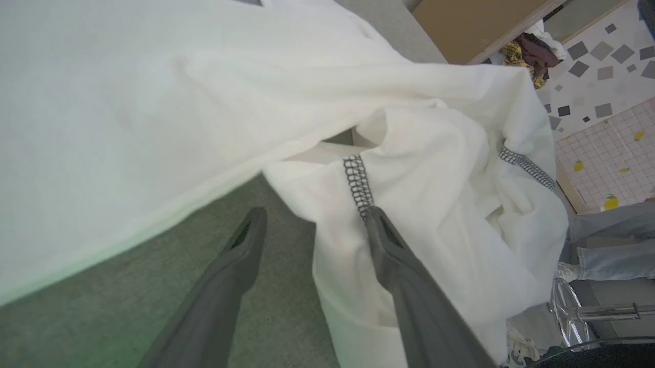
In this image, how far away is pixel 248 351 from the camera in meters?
0.10

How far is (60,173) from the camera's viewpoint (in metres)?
0.09

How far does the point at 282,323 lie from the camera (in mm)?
110

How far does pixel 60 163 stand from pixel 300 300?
10.9 cm

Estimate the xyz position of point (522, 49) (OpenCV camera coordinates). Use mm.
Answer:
(749, -557, 926)

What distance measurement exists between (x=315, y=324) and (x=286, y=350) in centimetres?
1.8

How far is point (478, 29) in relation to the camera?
0.73 metres

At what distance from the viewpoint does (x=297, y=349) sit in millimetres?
113

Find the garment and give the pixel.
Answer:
[153,102]

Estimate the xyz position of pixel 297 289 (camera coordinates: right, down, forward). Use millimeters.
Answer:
(-14, 45, 118)

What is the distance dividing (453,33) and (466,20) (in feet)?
0.16

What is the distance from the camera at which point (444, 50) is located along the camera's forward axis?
2.653 feet

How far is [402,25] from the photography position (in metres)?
0.40

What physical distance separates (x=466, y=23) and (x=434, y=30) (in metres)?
0.10

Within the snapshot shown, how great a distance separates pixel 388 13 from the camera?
0.39m
